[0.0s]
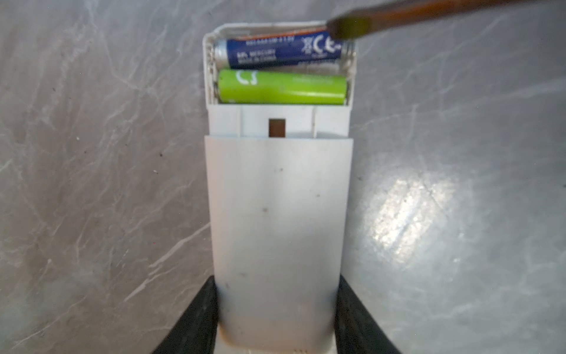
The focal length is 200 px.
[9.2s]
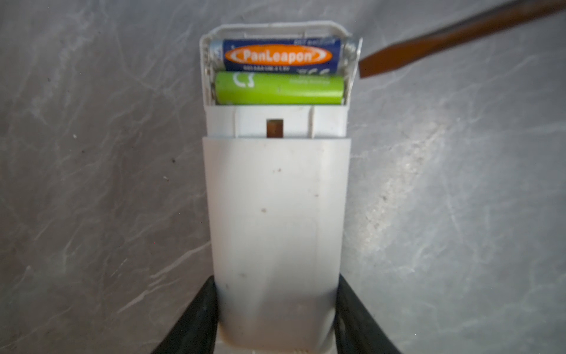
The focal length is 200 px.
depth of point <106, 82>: 3.6 in.
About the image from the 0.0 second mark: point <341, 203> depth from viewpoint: 2.9 in.
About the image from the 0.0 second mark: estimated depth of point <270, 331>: 3.3 in.
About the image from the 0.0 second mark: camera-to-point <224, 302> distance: 3.3 in.
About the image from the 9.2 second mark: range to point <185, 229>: 4.1 in.
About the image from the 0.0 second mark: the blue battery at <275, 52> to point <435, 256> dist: 3.9 in.
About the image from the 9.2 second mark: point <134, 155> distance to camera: 3.9 in.
